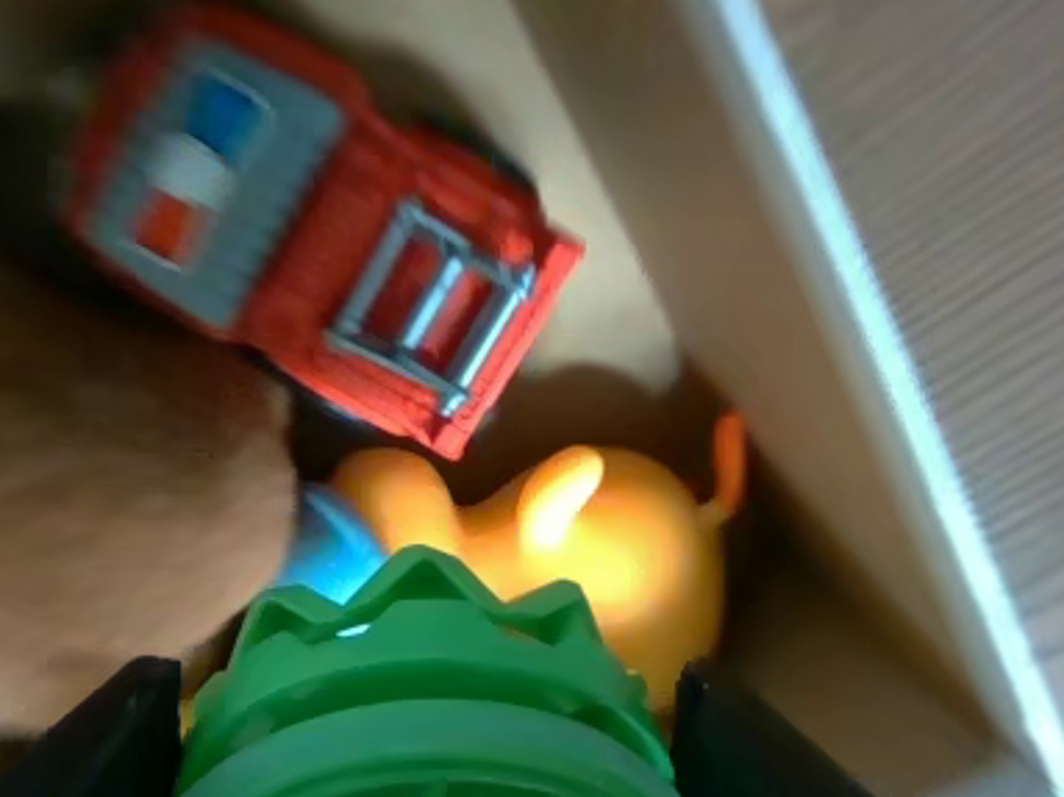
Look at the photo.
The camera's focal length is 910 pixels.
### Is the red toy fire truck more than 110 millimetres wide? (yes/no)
no

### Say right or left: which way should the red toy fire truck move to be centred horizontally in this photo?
right

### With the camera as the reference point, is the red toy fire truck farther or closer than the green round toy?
farther

